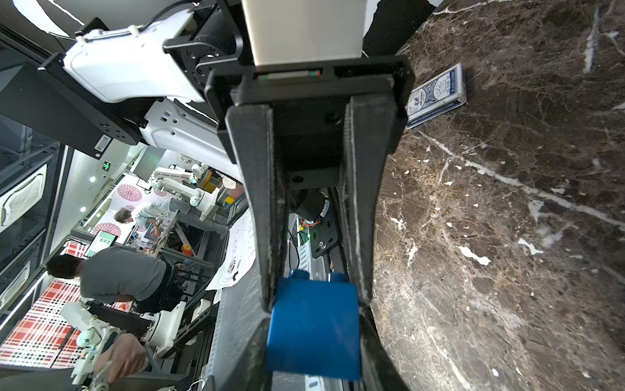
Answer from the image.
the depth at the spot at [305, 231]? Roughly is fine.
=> 0.47 metres
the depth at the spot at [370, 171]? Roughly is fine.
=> 0.09 metres
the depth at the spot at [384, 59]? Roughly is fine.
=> 0.11 metres
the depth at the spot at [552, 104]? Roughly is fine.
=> 0.24 metres
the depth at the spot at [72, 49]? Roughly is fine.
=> 0.24 metres
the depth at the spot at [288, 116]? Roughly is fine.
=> 0.11 metres
